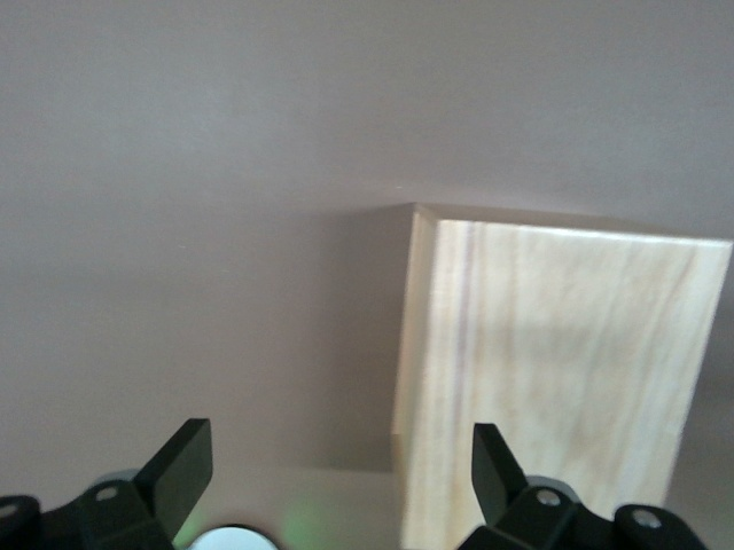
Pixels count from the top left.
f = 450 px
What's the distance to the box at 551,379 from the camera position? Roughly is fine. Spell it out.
Forty-one centimetres
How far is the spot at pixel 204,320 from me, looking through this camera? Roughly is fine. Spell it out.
Sixty-two centimetres
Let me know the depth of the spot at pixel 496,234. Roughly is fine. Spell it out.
Thirty-eight centimetres
